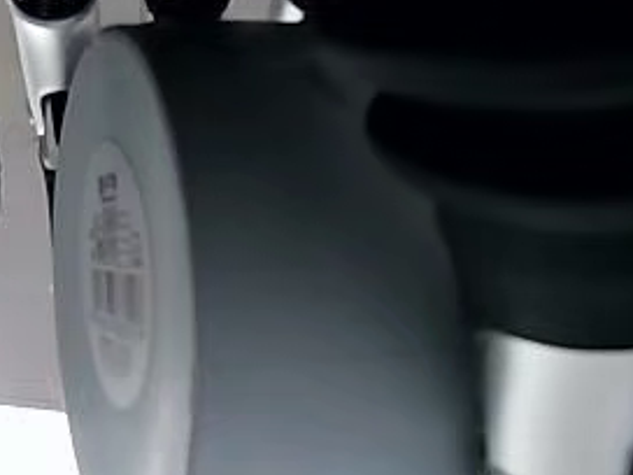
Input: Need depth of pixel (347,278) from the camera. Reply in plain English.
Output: Pixel (347,278) sits about 8.3 cm away.
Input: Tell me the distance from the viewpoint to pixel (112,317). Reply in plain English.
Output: Depth: 9.4 cm.
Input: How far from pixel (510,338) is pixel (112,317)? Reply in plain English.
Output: About 4.9 cm, straight-line.
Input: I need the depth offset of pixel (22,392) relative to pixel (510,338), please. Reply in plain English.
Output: By about 84.6 cm.
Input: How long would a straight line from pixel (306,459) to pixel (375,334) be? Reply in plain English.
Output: I get 1.6 cm.
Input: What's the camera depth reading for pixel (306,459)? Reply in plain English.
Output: Maybe 8.2 cm.
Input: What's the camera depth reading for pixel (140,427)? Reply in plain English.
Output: The depth is 8.5 cm.
